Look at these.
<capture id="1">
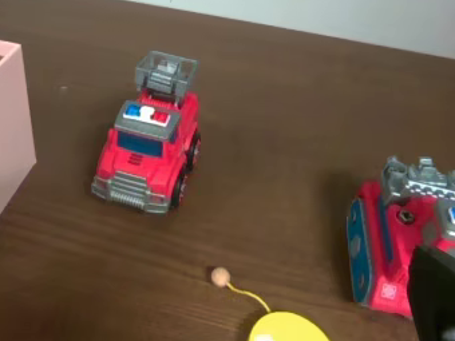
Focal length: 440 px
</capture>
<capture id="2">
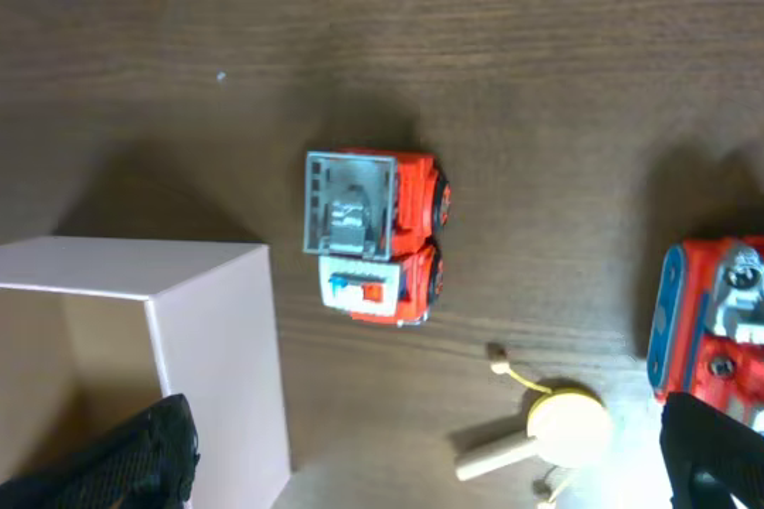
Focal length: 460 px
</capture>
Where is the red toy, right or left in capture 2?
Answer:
Right.
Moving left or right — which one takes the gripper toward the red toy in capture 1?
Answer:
Left.
